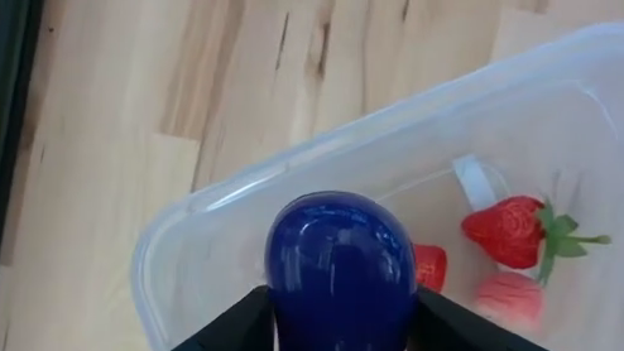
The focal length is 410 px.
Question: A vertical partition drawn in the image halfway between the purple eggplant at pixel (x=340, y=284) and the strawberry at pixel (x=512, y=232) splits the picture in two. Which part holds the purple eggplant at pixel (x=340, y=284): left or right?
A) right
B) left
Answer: B) left

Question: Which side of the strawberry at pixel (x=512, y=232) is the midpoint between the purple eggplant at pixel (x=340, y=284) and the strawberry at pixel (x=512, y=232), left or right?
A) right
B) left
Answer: B) left

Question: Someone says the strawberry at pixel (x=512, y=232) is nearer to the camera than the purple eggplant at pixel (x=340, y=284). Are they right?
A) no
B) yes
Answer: A) no

